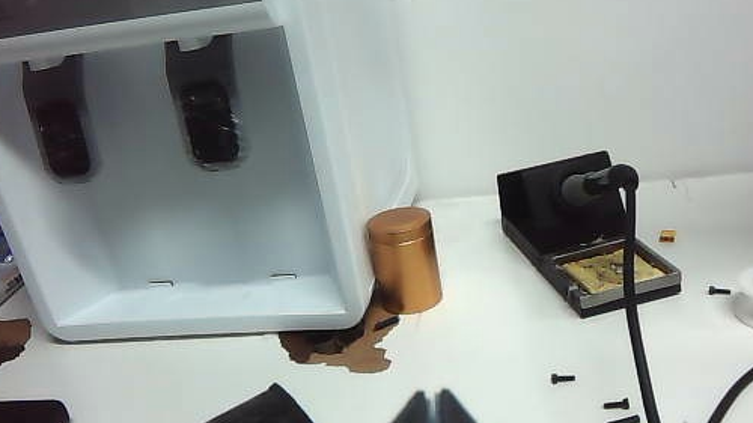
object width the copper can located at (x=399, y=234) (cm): 4
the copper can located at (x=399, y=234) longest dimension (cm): 7
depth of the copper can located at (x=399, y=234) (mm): 450
